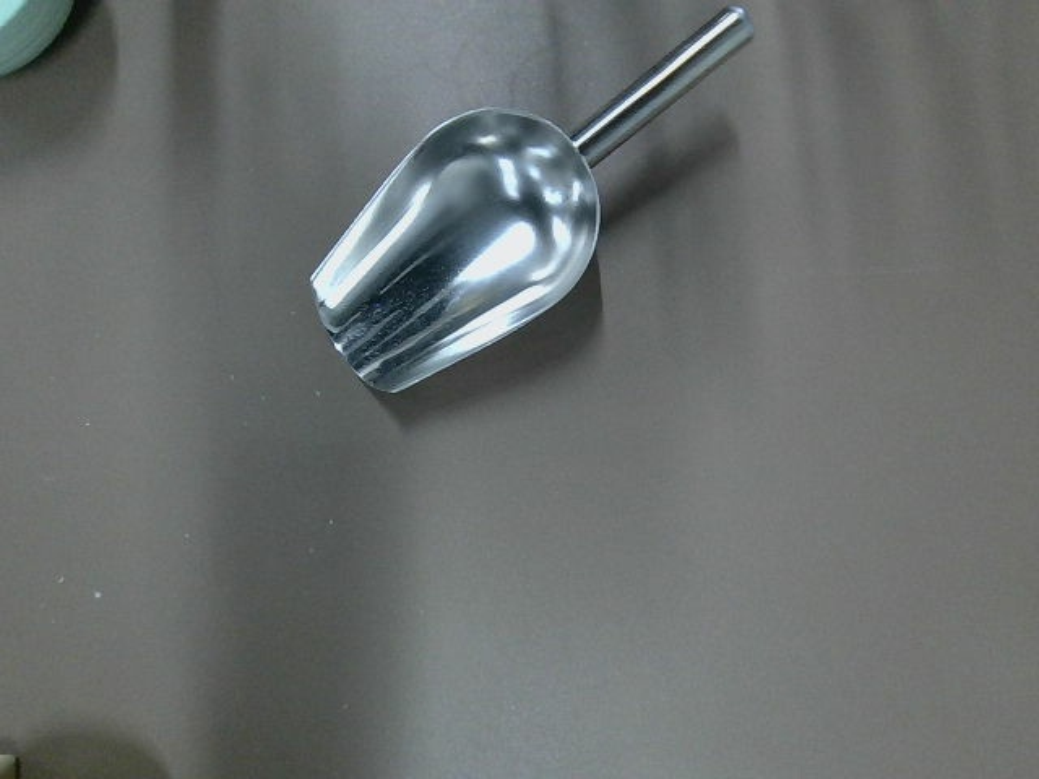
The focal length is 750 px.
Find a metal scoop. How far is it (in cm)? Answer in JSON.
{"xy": [474, 236], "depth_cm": 34.5}
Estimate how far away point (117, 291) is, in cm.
37.5
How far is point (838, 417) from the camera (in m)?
0.360
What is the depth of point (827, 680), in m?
0.349
